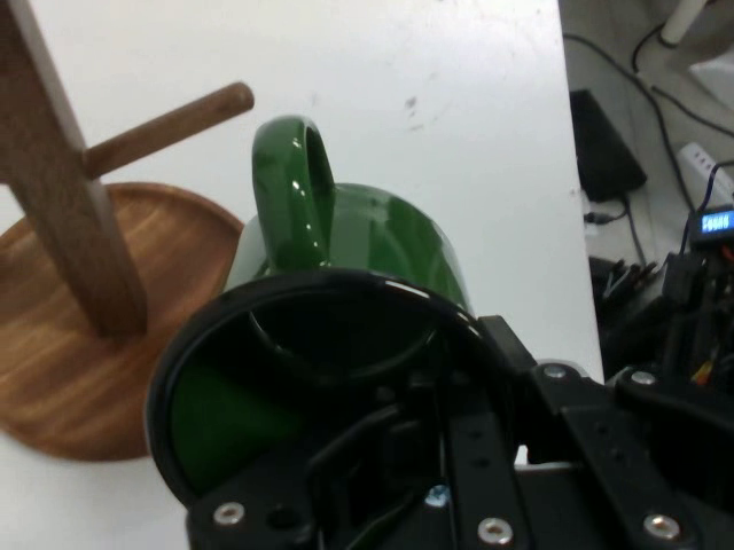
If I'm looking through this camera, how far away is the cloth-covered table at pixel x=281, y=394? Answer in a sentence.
I can't tell, because I don't see any cloth-covered table.
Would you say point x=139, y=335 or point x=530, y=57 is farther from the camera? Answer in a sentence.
Point x=530, y=57 is the more distant one.
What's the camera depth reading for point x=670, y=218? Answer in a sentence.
It's about 108.8 cm away.
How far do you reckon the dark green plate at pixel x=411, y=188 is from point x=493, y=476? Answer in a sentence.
I can't see the dark green plate here.
